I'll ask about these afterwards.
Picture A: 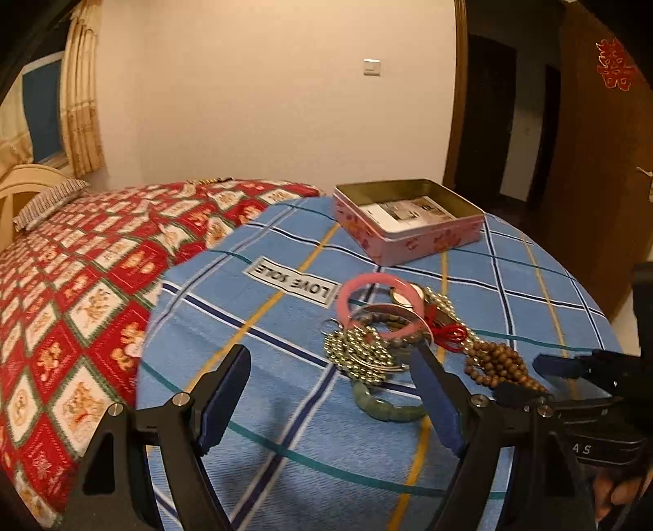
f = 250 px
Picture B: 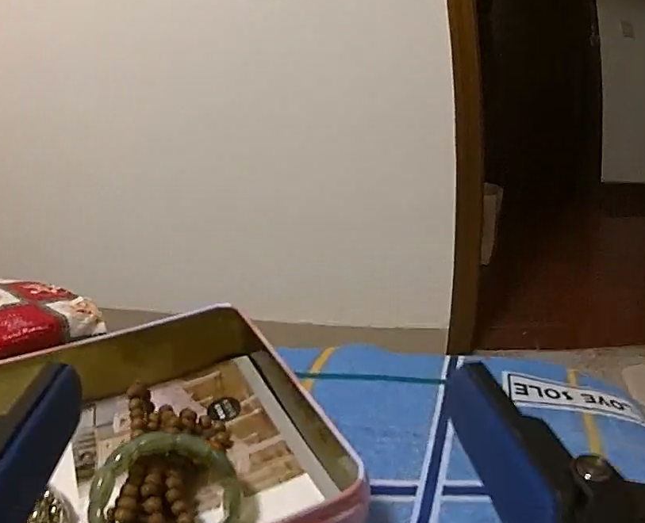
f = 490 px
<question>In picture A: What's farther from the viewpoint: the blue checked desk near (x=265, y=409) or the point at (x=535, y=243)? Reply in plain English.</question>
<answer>Of the two, the blue checked desk near (x=265, y=409) and the point at (x=535, y=243), the farther is the point at (x=535, y=243).</answer>
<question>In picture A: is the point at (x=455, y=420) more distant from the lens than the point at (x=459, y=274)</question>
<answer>Nope</answer>
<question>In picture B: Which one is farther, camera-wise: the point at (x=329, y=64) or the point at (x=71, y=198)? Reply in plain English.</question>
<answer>Of the point at (x=329, y=64) and the point at (x=71, y=198), the camera is farther from the point at (x=71, y=198).</answer>
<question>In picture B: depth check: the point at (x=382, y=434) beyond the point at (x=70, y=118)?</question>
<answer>Nope</answer>
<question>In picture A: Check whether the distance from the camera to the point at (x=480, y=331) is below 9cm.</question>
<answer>Nope</answer>
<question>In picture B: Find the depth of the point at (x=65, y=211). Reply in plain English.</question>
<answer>The point at (x=65, y=211) lies at roughly 136.4cm from the camera.</answer>
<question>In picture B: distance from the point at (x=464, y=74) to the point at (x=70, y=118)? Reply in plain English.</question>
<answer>The distance separating the point at (x=464, y=74) and the point at (x=70, y=118) is roughly 109.4cm.</answer>
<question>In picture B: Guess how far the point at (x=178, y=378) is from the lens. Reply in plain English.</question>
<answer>Measured from the camera, the point at (x=178, y=378) is 27.3cm away.</answer>
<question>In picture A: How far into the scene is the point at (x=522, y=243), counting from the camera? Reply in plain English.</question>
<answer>Relative to the camera, the point at (x=522, y=243) sits at a depth of 33.5cm.</answer>
